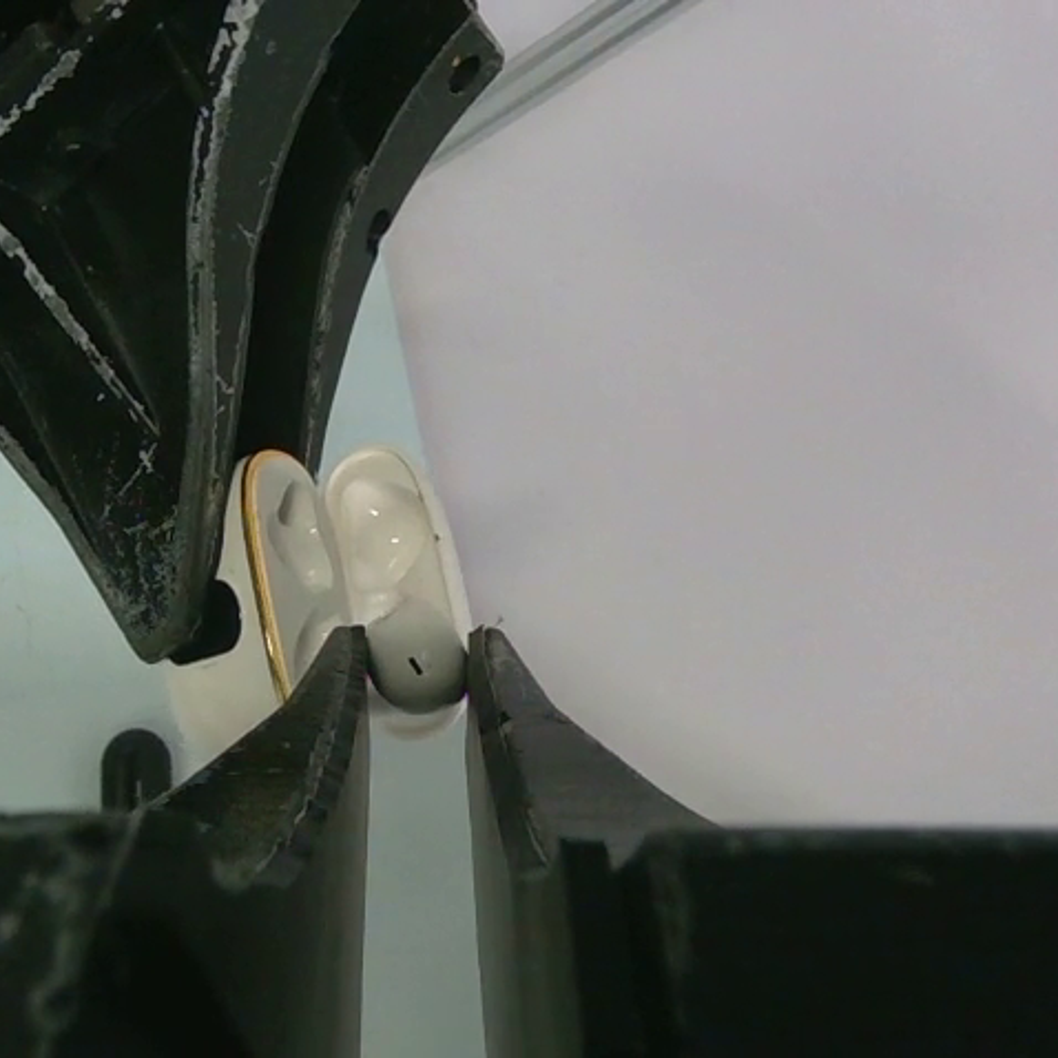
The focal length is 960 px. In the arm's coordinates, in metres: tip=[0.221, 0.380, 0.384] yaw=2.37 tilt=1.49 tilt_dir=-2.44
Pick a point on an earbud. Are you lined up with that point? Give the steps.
Earbud: at (419, 658)
Where the gripper would land if lowered vertically: (420, 644)
Gap right in the image ≈ -0.005 m
Gap up in the image ≈ -0.005 m
Image right, in the arm's axes = (cos(yaw), sin(yaw)) = (cos(2.37), sin(2.37)) = (-0.717, 0.697)
Image up, in the arm's axes = (-sin(yaw), cos(yaw)) = (-0.697, -0.717)
Move = gap right * image right + gap up * image up = -0.005 * (-0.717, 0.697) + (-0.005) * (-0.697, -0.717) = (0.007, 0.000) m
Target = tip + move = (0.221, 0.380) + (0.007, 0.000) = (0.228, 0.380) m
Distance to move = sqrt(0.007^2 + 0.000^2) = 0.007 m
Lined up (within 0.02 m)? 0.007 < 0.02, so yes
